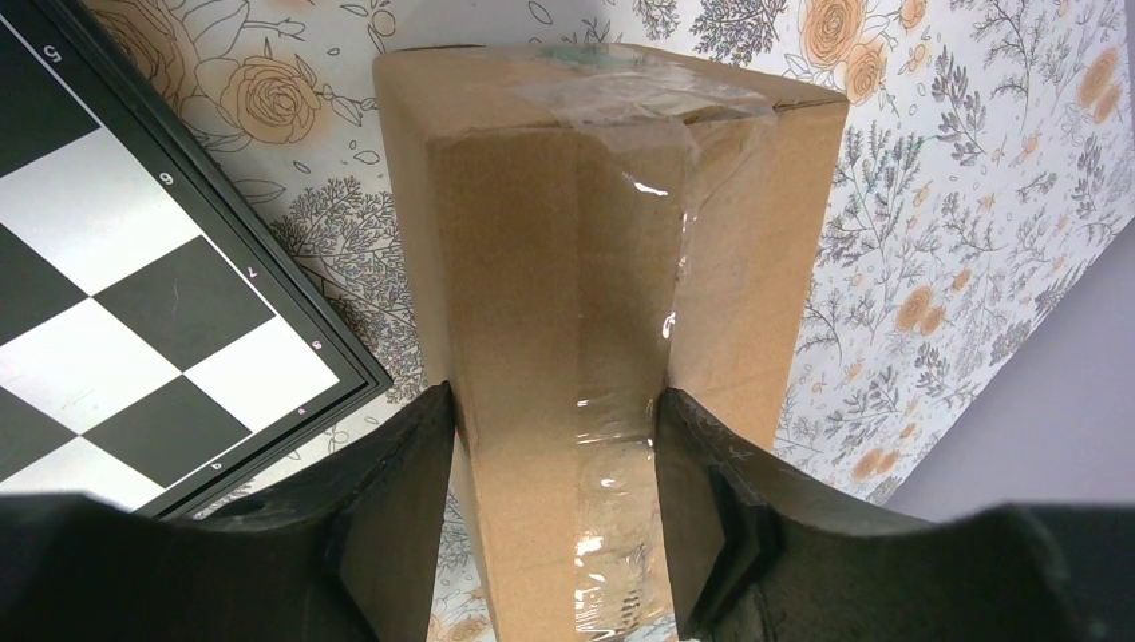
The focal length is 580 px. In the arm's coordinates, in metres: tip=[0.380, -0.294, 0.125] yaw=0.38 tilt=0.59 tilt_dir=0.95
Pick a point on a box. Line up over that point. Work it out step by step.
Box: pixel (612, 170)
Spot straight below the gripper: (561, 399)
Offset right in the image ≈ 0.003 m
Offset up in the image ≈ 0.064 m
Image right, in the arm's axes = (cos(yaw), sin(yaw)) = (cos(0.38), sin(0.38)) = (0.929, 0.371)
Image up, in the arm's axes = (-sin(yaw), cos(yaw)) = (-0.371, 0.929)
Move = offset right × image right + offset up × image up = 0.003 × (0.929, 0.371) + 0.064 × (-0.371, 0.929) = (-0.021, 0.061) m
Goal = tip + move = (0.380, -0.294) + (-0.021, 0.061) = (0.359, -0.233) m
Distance to move = √((-0.021)² + 0.061²) = 0.065 m
Already lined up (within 0.02 m)? 0.065 ≥ 0.02, so no
